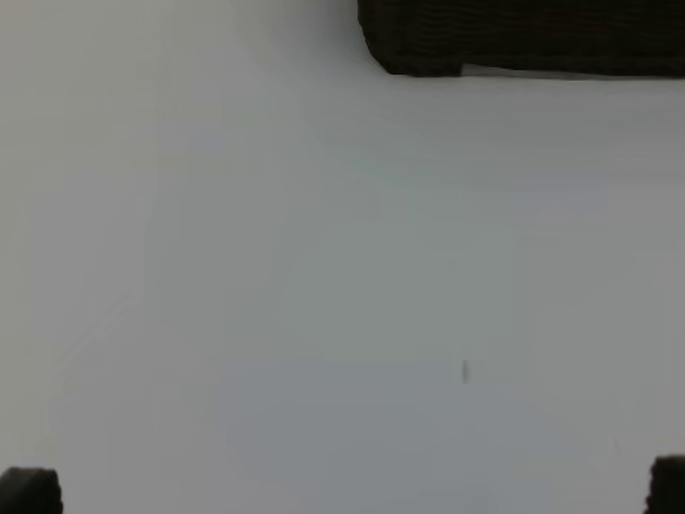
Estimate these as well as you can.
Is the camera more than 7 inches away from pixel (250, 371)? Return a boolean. true
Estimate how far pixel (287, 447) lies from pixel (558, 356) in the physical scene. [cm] 13.4 centimetres
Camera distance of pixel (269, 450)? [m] 0.394 metres
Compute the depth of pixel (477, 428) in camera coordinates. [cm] 40.3 centimetres
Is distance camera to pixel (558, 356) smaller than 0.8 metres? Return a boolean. true
